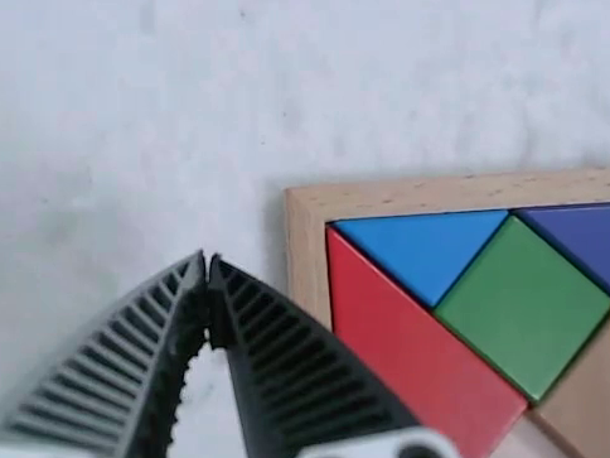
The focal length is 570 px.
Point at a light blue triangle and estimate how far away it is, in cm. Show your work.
Position in the image: (424, 250)
Edge pixels: (420, 214), (426, 304)
Apparent span = sqrt((426 - 420)^2 + (304 - 214)^2) = 90 px
Physical span ≈ 2.3 cm
Depth = focal length * physical span / apparent span = 570 * 2.3 / 90 = 14.6 cm
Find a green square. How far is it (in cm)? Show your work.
Position in the image: (522, 307)
Edge pixels: (472, 265), (576, 352)
Apparent span = sqrt((576 - 472)^2 + (352 - 265)^2) = 136 px
Physical span ≈ 3.4 cm
Depth = focal length * physical span / apparent span = 570 * 3.4 / 136 = 14.2 cm
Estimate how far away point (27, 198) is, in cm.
15.8
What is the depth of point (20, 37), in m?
0.165
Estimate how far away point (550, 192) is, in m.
0.152
